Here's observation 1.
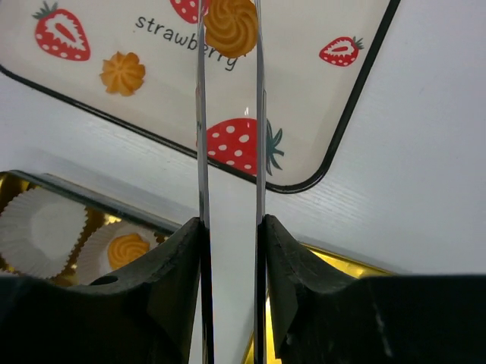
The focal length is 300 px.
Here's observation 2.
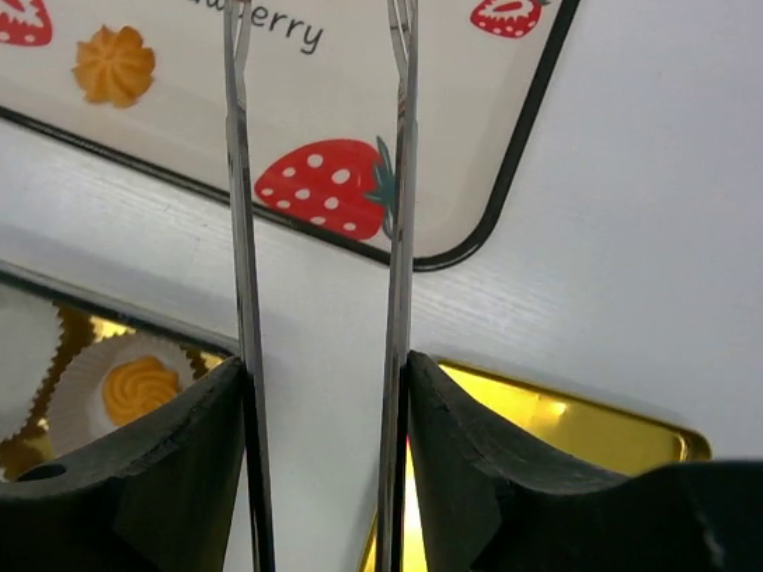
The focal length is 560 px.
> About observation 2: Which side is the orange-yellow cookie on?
left
